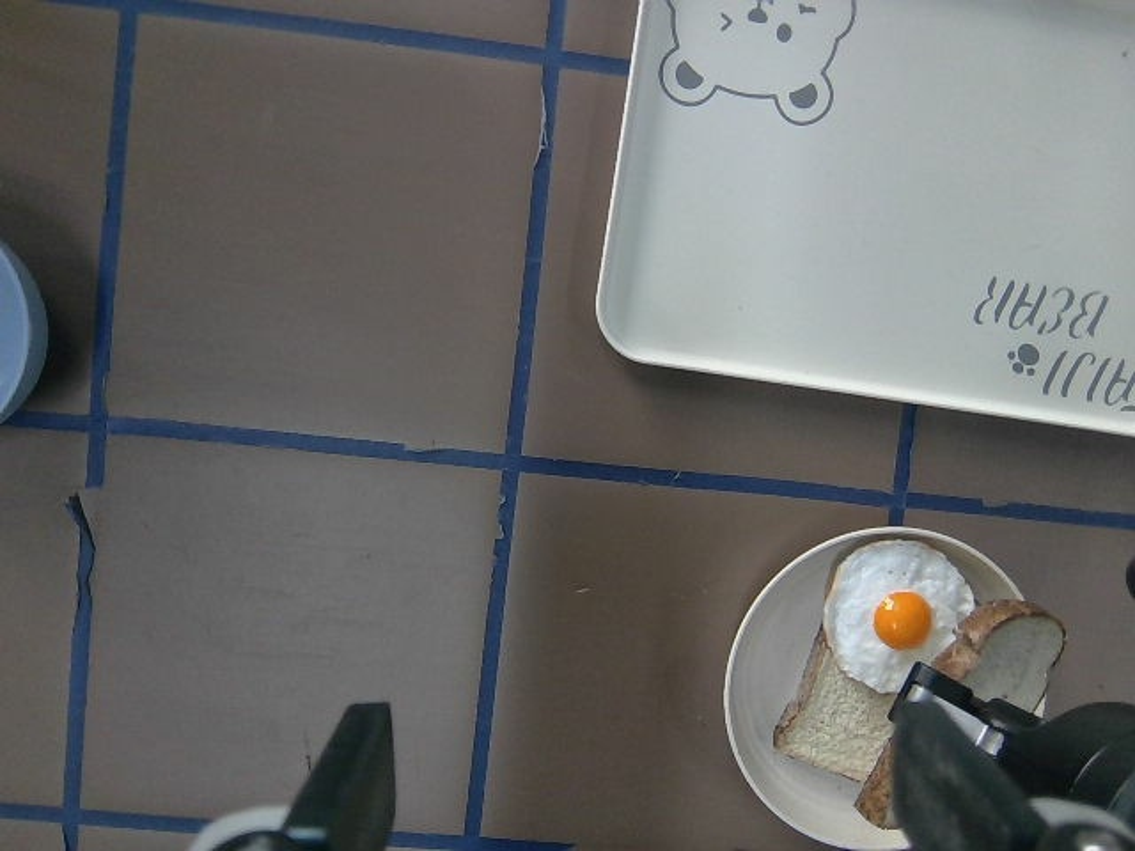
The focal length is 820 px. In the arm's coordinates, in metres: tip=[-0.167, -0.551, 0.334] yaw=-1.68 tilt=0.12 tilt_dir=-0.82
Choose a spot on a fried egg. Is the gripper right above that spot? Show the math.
Fried egg: at (896, 603)
Spot straight below the gripper: (556, 510)
Offset right in the image ≈ 0.195 m
Offset up in the image ≈ -0.057 m
Image right, in the arm's axes = (cos(yaw), sin(yaw)) = (cos(-1.68), sin(-1.68)) = (-0.109, -0.994)
Image up, in the arm's axes = (-sin(yaw), cos(yaw)) = (0.994, -0.109)
Move = offset right × image right + offset up × image up = 0.195 × (-0.109, -0.994) + (-0.057) × (0.994, -0.109) = (-0.078, -0.188) m
Goal = tip + move = (-0.167, -0.551) + (-0.078, -0.188) = (-0.245, -0.739) m
Length of the move = √((-0.078)² + (-0.188)²) = 0.204 m
Lined up (within 0.02 m)? 0.204 ≥ 0.02, so no
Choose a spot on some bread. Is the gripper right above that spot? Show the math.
Bread: at (1002, 655)
Spot straight below the gripper: (556, 510)
Offset right in the image ≈ 0.225 m
Offset up in the image ≈ -0.071 m
Image right, in the arm's axes = (cos(yaw), sin(yaw)) = (cos(-1.68), sin(-1.68)) = (-0.109, -0.994)
Image up, in the arm's axes = (-sin(yaw), cos(yaw)) = (0.994, -0.109)
Move = offset right × image right + offset up × image up = 0.225 × (-0.109, -0.994) + (-0.071) × (0.994, -0.109) = (-0.095, -0.216) m
Goal = tip + move = (-0.167, -0.551) + (-0.095, -0.216) = (-0.262, -0.767) m
Length of the move = √((-0.095)² + (-0.216)²) = 0.236 m
Lined up (within 0.02 m)? 0.236 ≥ 0.02, so no
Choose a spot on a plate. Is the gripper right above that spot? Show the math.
Plate: at (813, 798)
Spot straight below the gripper: (556, 510)
Offset right in the image ≈ 0.154 m
Offset up in the image ≈ -0.184 m
Image right, in the arm's axes = (cos(yaw), sin(yaw)) = (cos(-1.68), sin(-1.68)) = (-0.109, -0.994)
Image up, in the arm's axes = (-sin(yaw), cos(yaw)) = (0.994, -0.109)
Move = offset right × image right + offset up × image up = 0.154 × (-0.109, -0.994) + (-0.184) × (0.994, -0.109) = (-0.200, -0.133) m
Goal = tip + move = (-0.167, -0.551) + (-0.200, -0.133) = (-0.367, -0.684) m
Length of the move = √((-0.200)² + (-0.133)²) = 0.240 m
Lined up (within 0.02 m)? 0.240 ≥ 0.02, so no
